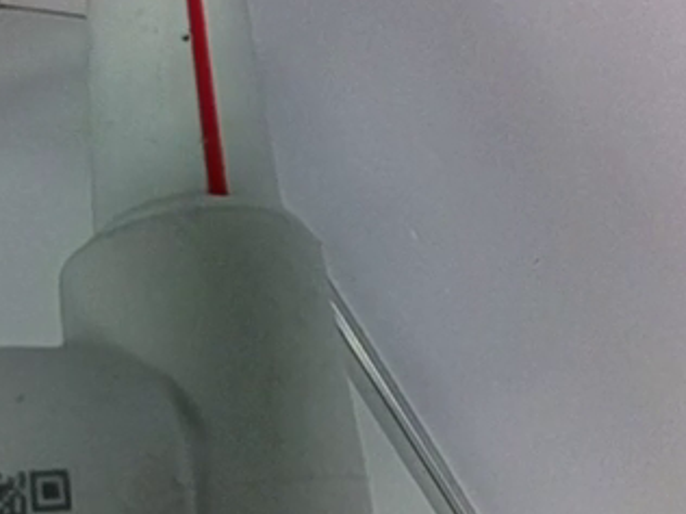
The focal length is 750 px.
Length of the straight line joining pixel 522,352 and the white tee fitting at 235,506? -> Roughly 48.6 cm in a straight line.
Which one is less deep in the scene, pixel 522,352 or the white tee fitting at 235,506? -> The white tee fitting at 235,506, it seems.
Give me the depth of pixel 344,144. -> The depth is 57.0 cm.
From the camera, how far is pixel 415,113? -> The depth is 51.7 cm.
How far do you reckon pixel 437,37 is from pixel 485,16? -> 4.0 cm
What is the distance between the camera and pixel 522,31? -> Approximately 44.0 cm.
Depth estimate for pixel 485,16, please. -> Depth: 45.1 cm.
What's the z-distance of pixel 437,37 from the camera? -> Estimated at 48.0 cm.
